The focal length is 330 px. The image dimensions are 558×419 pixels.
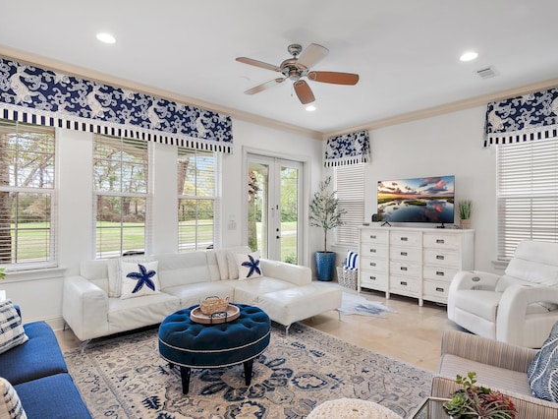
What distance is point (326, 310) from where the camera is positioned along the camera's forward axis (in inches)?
148

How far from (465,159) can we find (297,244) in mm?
3052

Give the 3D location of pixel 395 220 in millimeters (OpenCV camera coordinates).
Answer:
(1773, 172, 5009)

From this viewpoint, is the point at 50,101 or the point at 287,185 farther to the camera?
the point at 287,185

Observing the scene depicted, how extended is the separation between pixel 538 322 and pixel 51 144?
5055mm

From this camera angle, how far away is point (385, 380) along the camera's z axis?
2.52 meters

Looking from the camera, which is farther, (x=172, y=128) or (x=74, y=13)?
(x=172, y=128)

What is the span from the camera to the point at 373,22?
2.61 meters

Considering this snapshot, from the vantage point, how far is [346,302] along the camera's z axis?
4683 millimetres

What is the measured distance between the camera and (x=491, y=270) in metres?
4.25

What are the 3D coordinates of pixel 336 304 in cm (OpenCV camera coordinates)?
(67, 110, 386)

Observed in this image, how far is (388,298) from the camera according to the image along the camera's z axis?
4.87m

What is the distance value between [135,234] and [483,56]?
4.28 metres

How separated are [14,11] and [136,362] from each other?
290 cm

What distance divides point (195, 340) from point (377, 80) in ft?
10.6

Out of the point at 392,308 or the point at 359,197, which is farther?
the point at 359,197

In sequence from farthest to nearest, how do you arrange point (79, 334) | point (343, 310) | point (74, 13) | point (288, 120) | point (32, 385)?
point (288, 120) → point (343, 310) → point (79, 334) → point (74, 13) → point (32, 385)

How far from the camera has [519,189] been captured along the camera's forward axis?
4.08 metres

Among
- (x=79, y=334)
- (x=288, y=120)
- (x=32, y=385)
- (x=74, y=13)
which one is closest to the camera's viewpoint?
(x=32, y=385)

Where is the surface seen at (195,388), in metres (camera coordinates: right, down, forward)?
(-0.61, 1.30, 2.46)

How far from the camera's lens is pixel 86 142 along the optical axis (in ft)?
12.5

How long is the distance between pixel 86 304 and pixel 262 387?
174 cm

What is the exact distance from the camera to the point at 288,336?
3.42m
